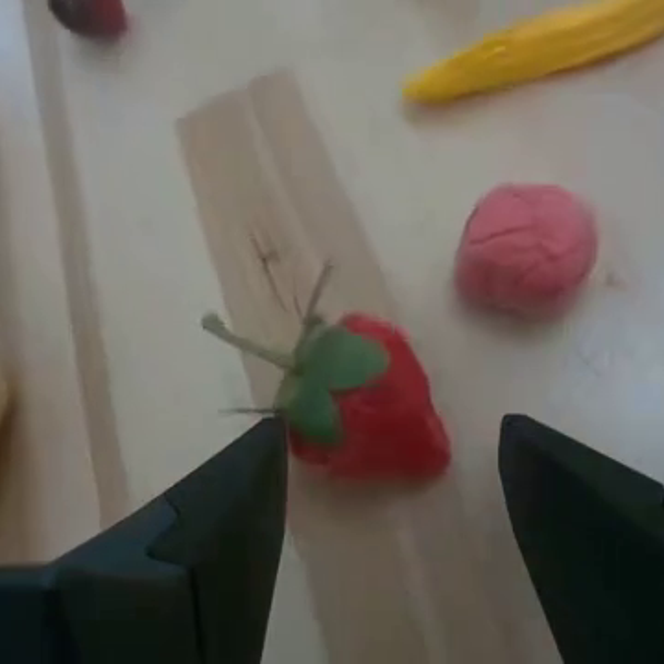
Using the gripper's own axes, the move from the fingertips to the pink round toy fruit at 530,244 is 3 centimeters right, 3 centimeters up and 2 centimeters forward.
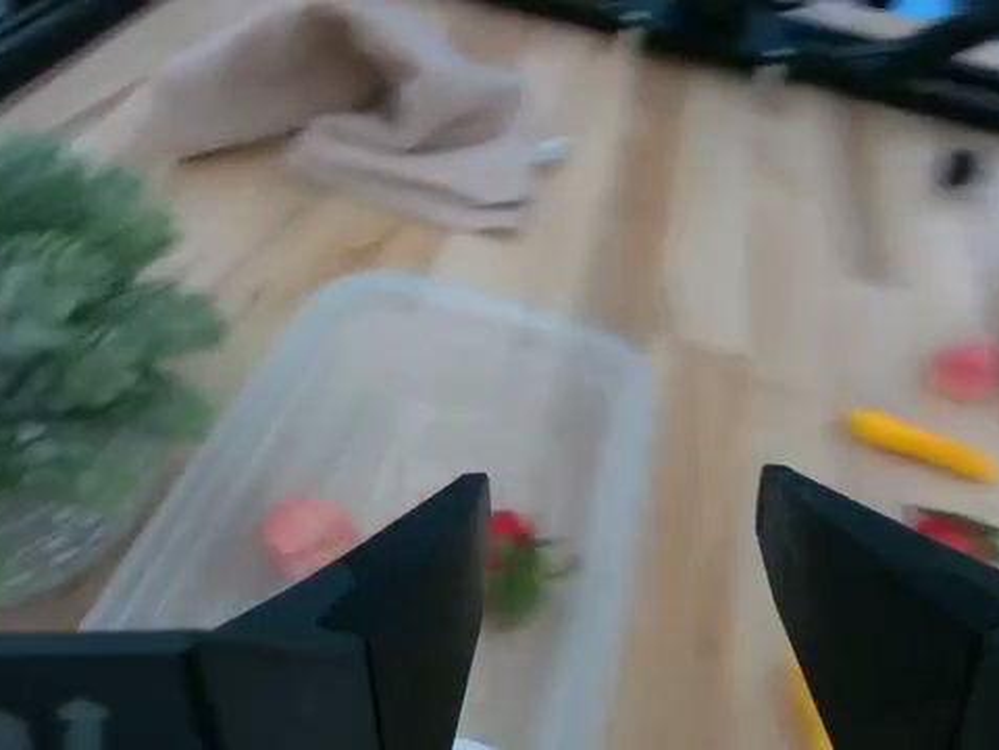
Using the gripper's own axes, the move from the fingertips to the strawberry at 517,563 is 2 centimeters left, 7 centimeters down and 8 centimeters forward.
